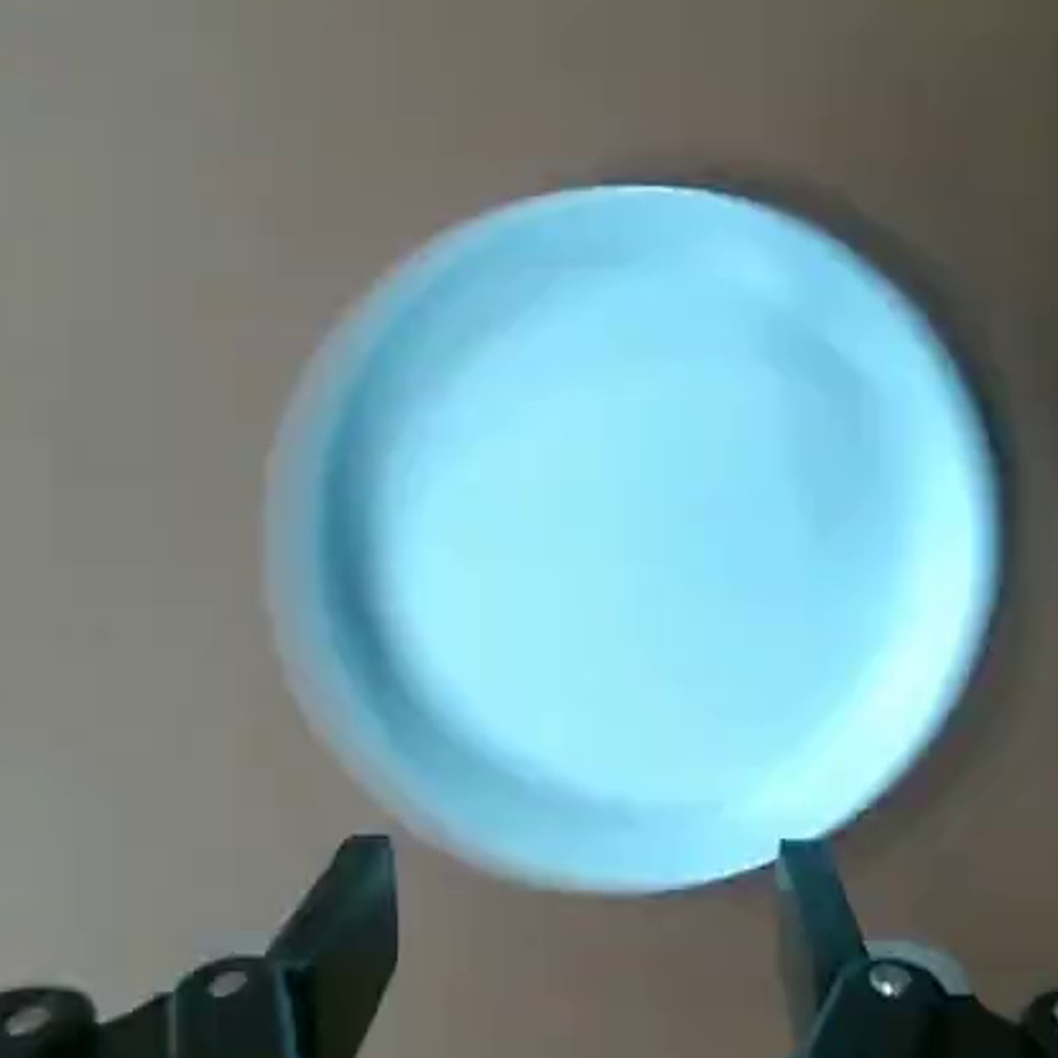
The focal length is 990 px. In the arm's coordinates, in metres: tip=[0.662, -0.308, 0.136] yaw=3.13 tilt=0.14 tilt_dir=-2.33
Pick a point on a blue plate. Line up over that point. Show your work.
Blue plate: at (638, 536)
Spot straight below the gripper: (577, 717)
Error right in the picture ≈ 0.017 m
Error up in the picture ≈ 0.050 m
Picture right, in the arm's axes = (cos(yaw), sin(yaw)) = (cos(3.13), sin(3.13)) = (-1.000, 0.012)
Picture up, in the arm's axes = (-sin(yaw), cos(yaw)) = (-0.012, -1.000)
Move = error right × picture right + error up × picture up = 0.017 × (-1.000, 0.012) + 0.050 × (-0.012, -1.000) = (-0.018, -0.050) m
Goal = tip + move = (0.662, -0.308) + (-0.018, -0.050) = (0.644, -0.358) m
Length of the move = √((-0.018)² + (-0.050)²) = 0.053 m
Already lined up (within 0.02 m)? 0.053 ≥ 0.02, so no
